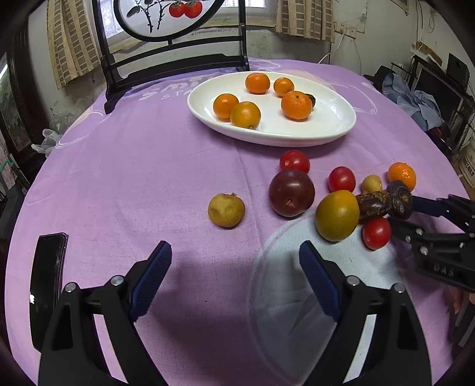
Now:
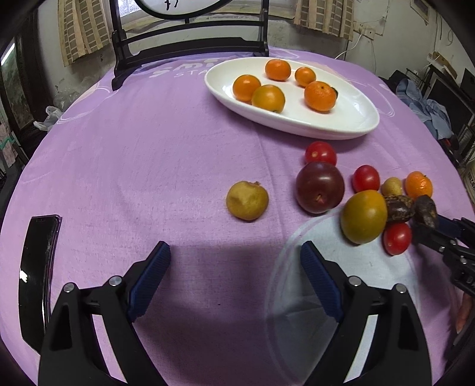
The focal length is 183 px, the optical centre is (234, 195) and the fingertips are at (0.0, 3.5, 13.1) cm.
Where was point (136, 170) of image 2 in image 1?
[132, 190]
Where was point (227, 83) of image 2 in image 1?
[208, 102]
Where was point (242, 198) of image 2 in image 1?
[220, 209]
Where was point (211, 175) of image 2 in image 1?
[196, 191]
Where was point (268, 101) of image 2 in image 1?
[244, 118]
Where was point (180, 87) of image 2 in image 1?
[167, 108]
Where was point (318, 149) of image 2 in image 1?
[290, 158]
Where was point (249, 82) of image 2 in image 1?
[227, 101]
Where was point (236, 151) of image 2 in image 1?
[218, 167]
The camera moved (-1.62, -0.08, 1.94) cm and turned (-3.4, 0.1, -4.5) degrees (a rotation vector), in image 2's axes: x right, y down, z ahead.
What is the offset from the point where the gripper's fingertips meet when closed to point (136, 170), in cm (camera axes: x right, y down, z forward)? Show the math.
Match in image 1: (132, 190)
Lens distortion: too large to triangulate
Estimated depth ≈ 15.3 cm
Right of the camera ≈ -9.2 cm
Down from the camera ≈ -2.4 cm
From the fingertips = (right, down, depth) - fingertips = (-9.2, -2.4, 15.3) - (0.0, 3.5, 13.1) = (-9.2, -5.9, 2.2) cm
Would the fingertips close on that exact spot? no
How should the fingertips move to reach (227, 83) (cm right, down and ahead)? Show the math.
Match in image 1: (208, 102)
Lens distortion: too large to triangulate
Estimated depth ≈ 23.6 cm
Right of the camera ≈ -1.1 cm
Down from the camera ≈ -16.8 cm
From the fingertips = (right, down, depth) - fingertips = (-1.1, -16.8, 23.6) - (0.0, 3.5, 13.1) = (-1.1, -20.3, 10.5) cm
Would the fingertips close on that exact spot? no
